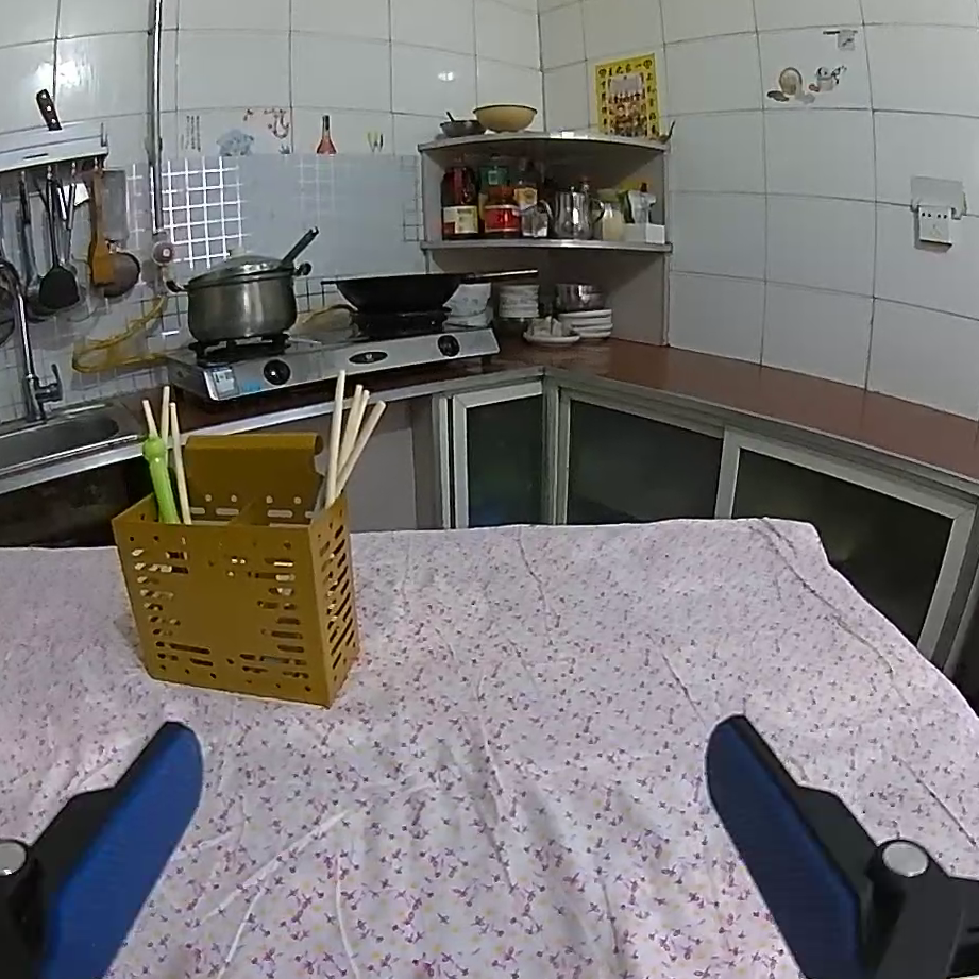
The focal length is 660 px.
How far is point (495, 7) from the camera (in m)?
1.720
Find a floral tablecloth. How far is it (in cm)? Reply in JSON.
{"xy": [503, 848], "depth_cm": 31.7}
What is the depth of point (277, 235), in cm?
162.6
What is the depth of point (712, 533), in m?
0.659
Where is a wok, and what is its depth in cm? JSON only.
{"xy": [397, 292], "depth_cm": 147.2}
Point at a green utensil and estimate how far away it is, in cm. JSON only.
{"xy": [159, 484], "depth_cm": 45.1}
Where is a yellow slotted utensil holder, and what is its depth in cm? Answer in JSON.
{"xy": [239, 606], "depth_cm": 41.6}
